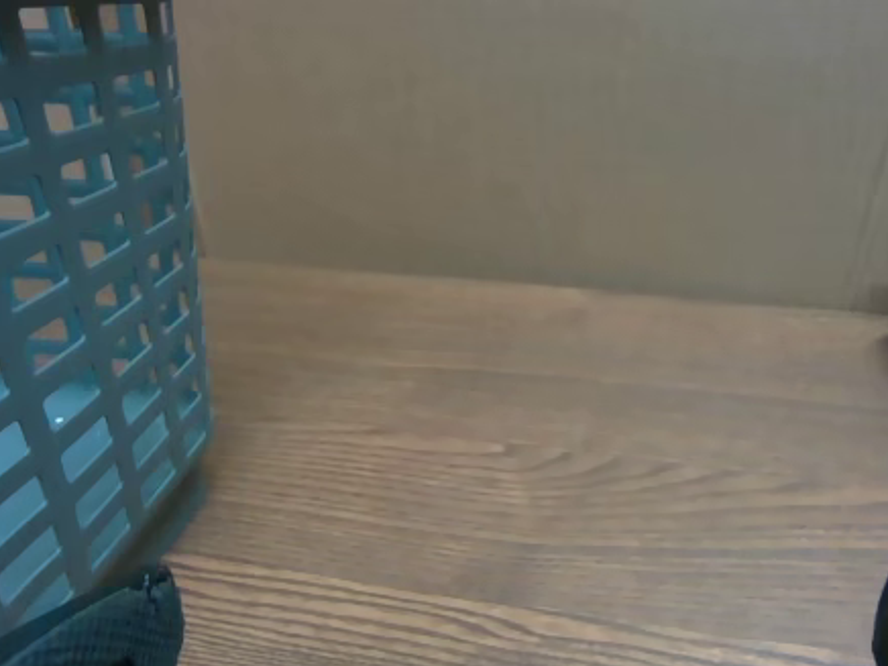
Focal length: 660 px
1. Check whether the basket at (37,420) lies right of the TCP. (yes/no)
no
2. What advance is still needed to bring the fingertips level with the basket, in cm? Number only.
11.3
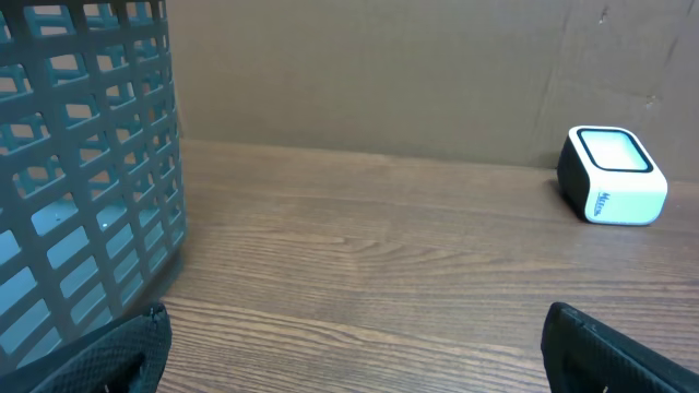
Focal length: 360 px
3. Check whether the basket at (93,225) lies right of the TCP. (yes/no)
no
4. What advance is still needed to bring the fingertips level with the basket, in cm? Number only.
11.3
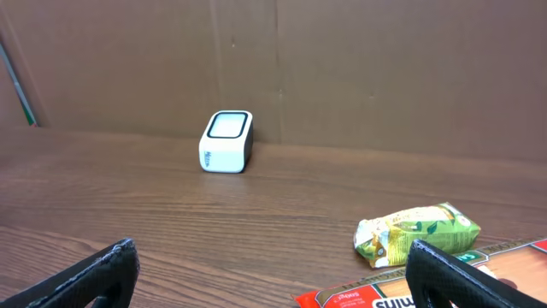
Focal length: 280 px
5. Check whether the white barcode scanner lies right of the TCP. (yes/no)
no
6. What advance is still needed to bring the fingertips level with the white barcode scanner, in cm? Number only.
42.2
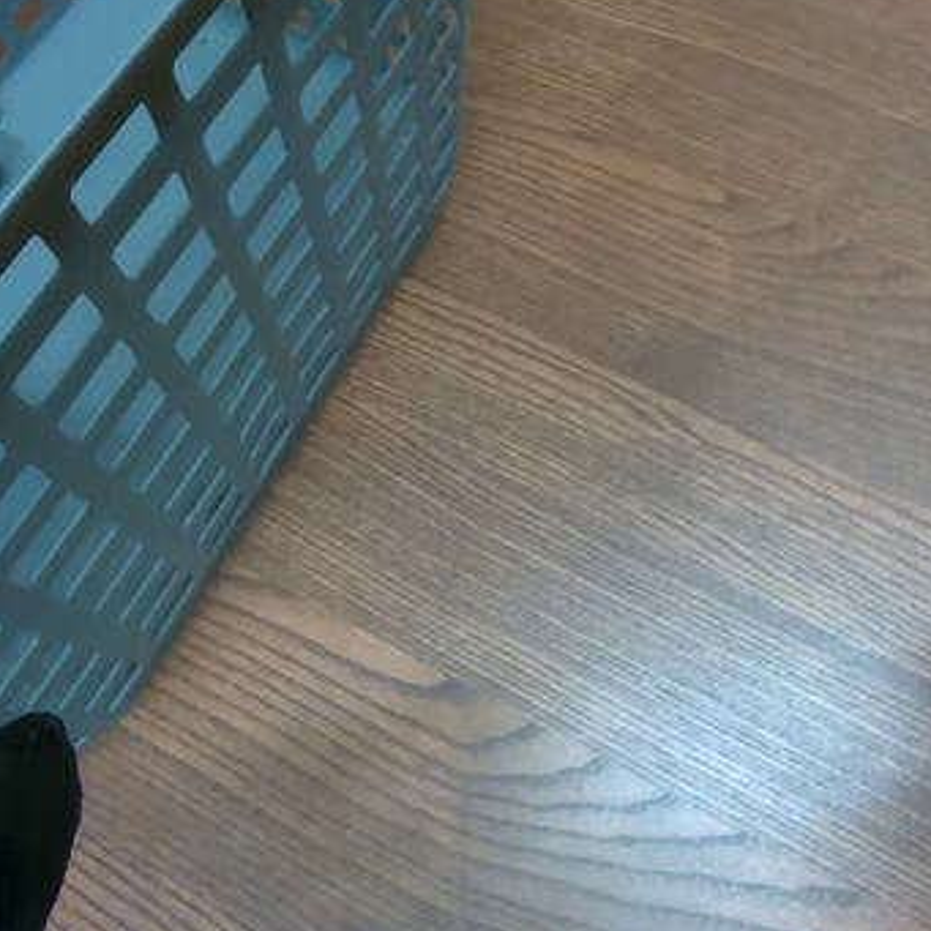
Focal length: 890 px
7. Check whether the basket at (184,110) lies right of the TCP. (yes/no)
no
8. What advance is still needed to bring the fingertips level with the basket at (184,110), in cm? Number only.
13.8
